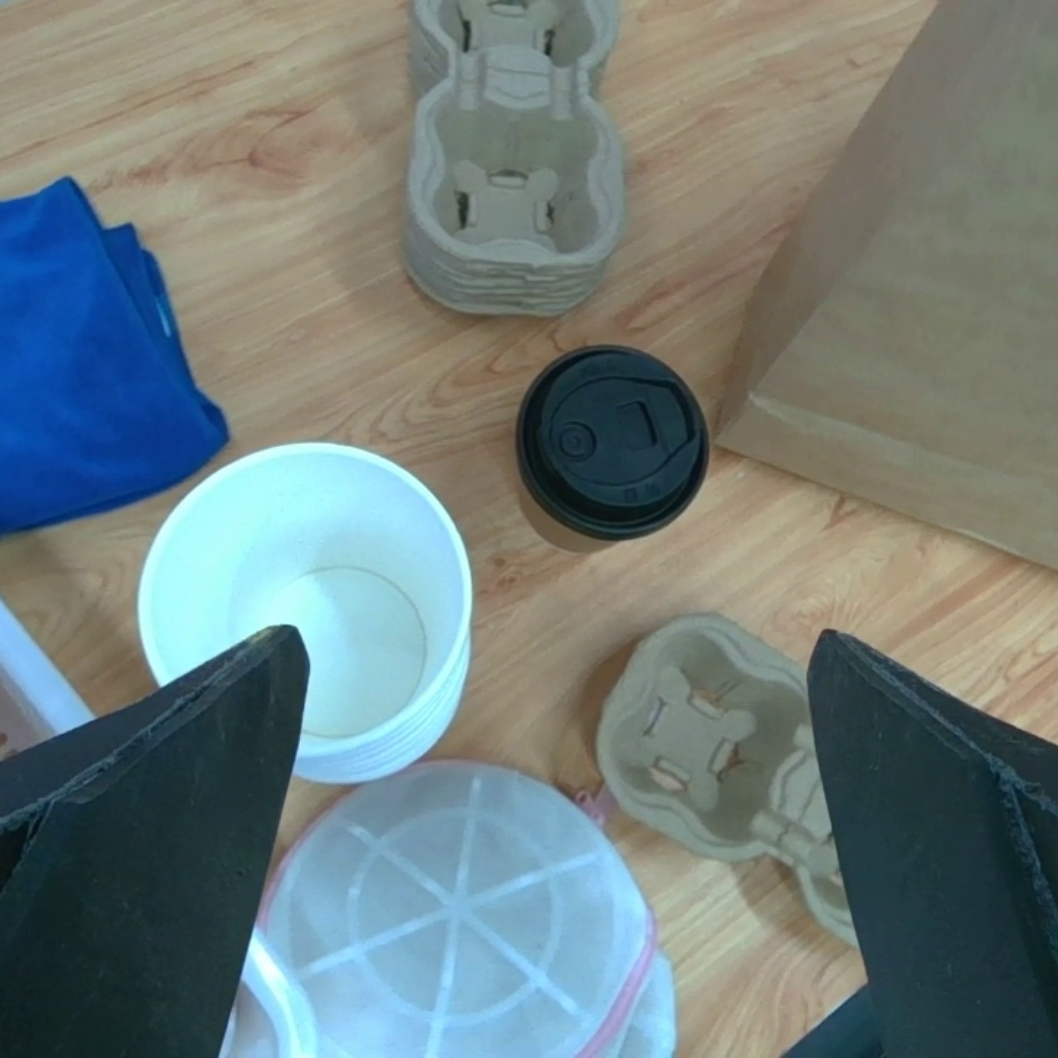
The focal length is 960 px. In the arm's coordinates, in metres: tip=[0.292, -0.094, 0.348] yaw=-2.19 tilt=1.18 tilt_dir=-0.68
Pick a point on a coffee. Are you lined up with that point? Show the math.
Coffee: at (612, 441)
Going straight down, the gripper lands at: (464, 777)
Error right in the picture ≈ 0.056 m
Error up in the picture ≈ 0.139 m
Picture right, in the arm's axes = (cos(yaw), sin(yaw)) = (cos(-2.19), sin(-2.19)) = (-0.580, -0.814)
Picture up, in the arm's axes = (-sin(yaw), cos(yaw)) = (0.814, -0.580)
Move = error right × picture right + error up × picture up = 0.056 × (-0.580, -0.814) + 0.139 × (0.814, -0.580) = (0.081, -0.126) m
Target = tip + move = (0.292, -0.094) + (0.081, -0.126) = (0.373, -0.220) m
Distance to move = √(0.081² + (-0.126)²) = 0.150 m
Lined up (within 0.02 m)? 0.150 ≥ 0.02, so no
